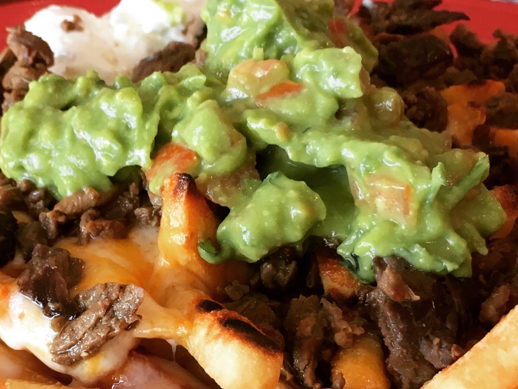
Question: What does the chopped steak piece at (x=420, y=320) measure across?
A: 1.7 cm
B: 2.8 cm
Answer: A

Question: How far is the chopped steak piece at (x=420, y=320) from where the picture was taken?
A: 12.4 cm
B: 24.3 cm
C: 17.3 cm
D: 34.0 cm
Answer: B

